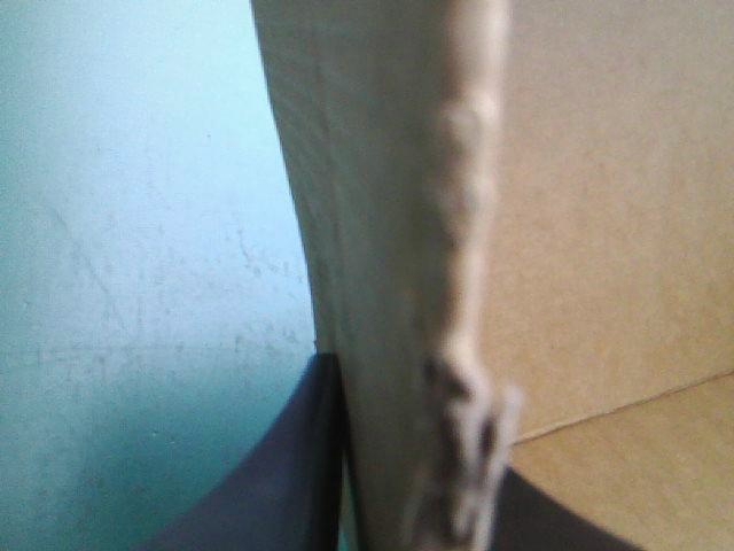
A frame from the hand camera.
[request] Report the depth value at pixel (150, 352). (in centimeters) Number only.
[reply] 31.7
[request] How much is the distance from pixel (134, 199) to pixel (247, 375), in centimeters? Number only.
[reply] 13.0
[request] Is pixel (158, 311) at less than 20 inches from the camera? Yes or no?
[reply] Yes
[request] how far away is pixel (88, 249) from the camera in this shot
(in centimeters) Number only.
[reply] 32.7
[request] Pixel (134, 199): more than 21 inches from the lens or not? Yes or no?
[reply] No
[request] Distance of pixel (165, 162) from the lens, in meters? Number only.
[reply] 0.373
